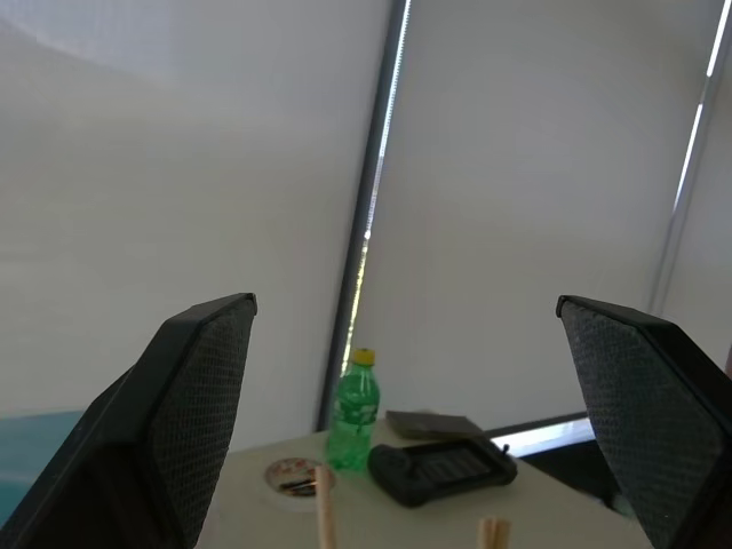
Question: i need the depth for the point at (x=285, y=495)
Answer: approx. 50 centimetres

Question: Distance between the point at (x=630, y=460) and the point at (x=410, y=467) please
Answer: approx. 53 centimetres

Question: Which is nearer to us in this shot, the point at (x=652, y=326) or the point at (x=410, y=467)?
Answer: the point at (x=652, y=326)

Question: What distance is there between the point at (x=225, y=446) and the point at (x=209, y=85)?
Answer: approx. 71 centimetres

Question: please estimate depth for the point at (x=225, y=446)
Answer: approx. 9 centimetres

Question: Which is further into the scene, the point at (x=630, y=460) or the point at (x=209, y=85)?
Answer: the point at (x=209, y=85)

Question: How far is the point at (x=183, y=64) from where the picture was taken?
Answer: approx. 66 centimetres

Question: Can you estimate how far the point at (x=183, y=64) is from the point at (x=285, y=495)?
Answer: approx. 60 centimetres

